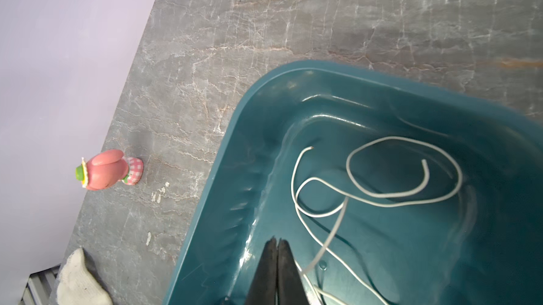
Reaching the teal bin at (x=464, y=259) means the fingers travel 0.11m to the right, 0.03m down and 0.01m forward.
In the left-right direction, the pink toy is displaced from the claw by 0.19m to the left.
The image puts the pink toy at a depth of 0.24m.
